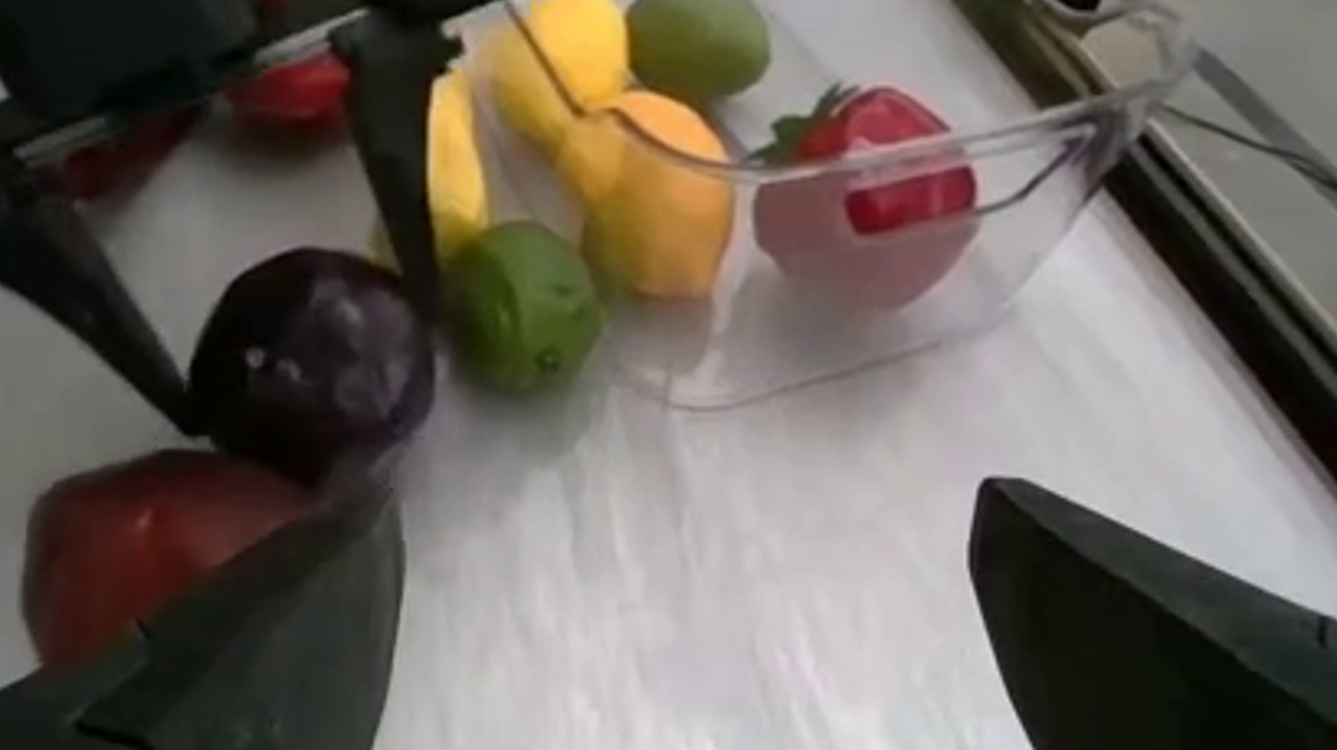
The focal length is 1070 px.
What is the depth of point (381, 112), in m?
0.27
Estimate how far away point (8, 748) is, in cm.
5.9
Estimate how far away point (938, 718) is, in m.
0.27
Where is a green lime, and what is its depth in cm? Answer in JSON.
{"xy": [522, 302], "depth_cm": 31.2}
